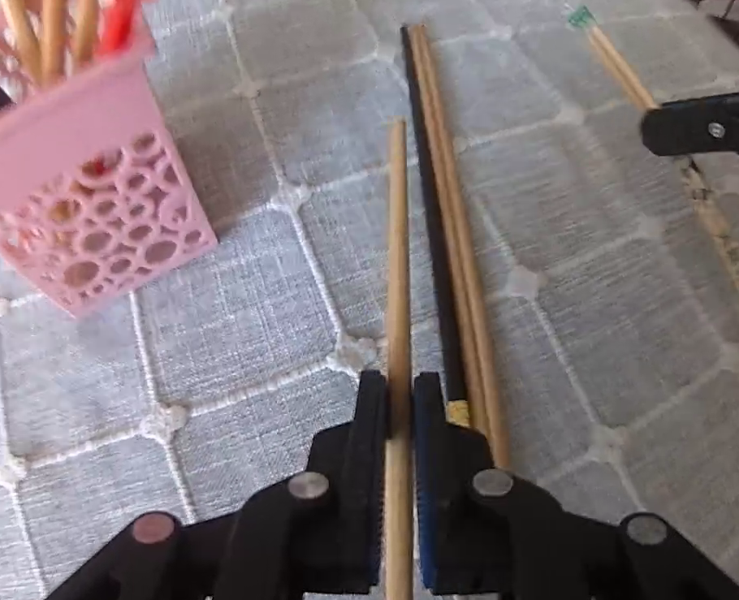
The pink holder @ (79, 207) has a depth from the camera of 133 mm.
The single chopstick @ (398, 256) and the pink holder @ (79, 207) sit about 101 mm from each other.
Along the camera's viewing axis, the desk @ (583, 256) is 193 mm out.
